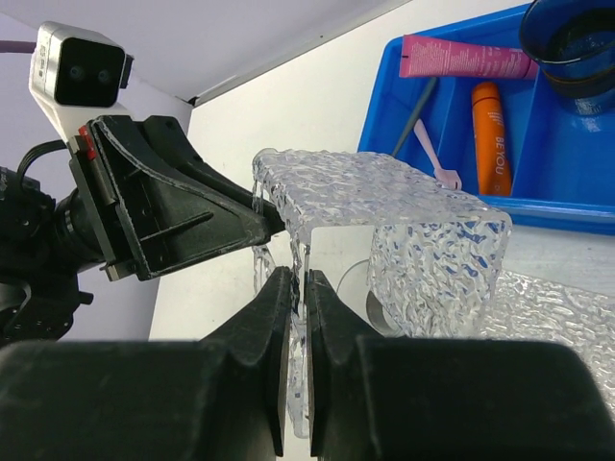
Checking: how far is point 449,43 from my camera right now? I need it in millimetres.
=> 395
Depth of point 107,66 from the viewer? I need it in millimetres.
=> 236
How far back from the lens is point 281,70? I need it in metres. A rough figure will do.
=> 0.75
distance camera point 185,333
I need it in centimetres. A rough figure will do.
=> 77
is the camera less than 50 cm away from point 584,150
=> yes
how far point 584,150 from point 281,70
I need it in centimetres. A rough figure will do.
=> 56
